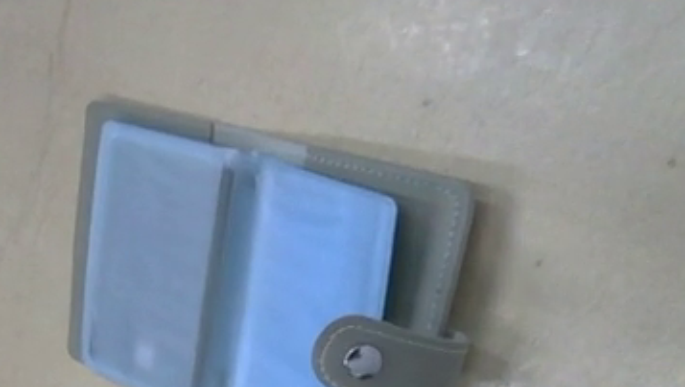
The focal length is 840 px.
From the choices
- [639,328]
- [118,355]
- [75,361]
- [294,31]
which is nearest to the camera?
[639,328]

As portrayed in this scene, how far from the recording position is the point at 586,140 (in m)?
0.23

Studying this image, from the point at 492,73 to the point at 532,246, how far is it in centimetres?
4.9

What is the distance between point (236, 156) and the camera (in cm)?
27.0

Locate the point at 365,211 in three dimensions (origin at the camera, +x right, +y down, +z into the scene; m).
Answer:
(0.006, 0.006, 0.243)

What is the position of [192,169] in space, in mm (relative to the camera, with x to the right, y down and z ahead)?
(-50, -8, 278)

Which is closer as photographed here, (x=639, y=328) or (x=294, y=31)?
(x=639, y=328)

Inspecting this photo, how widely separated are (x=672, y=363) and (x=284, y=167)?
122 mm

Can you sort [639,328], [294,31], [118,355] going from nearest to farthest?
[639,328] < [294,31] < [118,355]

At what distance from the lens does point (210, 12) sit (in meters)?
0.29

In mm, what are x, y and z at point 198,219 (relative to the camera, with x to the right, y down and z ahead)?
(-49, 9, 278)

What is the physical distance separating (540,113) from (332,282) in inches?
2.92

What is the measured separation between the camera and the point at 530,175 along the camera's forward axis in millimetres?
237

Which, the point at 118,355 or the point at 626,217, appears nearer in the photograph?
the point at 626,217

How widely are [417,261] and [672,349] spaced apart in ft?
0.23

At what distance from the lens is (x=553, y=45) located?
233mm

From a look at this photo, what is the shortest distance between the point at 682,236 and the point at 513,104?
5.6 centimetres

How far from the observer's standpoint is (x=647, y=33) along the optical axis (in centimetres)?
22.2

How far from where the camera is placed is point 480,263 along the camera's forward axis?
0.24 metres

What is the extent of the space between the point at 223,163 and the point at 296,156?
0.078ft

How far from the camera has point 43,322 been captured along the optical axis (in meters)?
0.34

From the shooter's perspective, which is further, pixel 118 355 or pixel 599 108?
pixel 118 355

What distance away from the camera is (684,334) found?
8.61 inches
